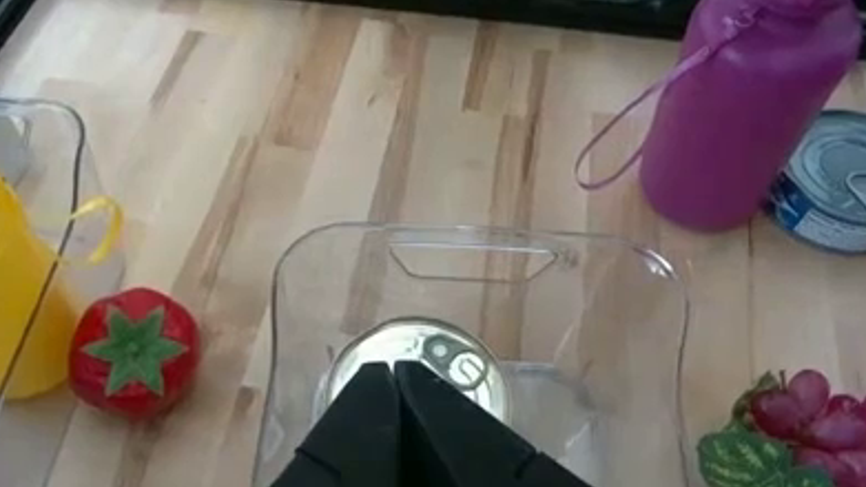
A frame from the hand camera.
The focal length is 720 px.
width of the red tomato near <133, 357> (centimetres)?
About 6.1 centimetres, judging by the image.
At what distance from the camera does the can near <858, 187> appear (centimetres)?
Roughly 40.3 centimetres from the viewpoint.
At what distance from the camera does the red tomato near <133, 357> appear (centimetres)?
Looks like 34.3 centimetres.
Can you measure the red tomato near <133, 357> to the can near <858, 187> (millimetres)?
Somewhere around 408 millimetres.
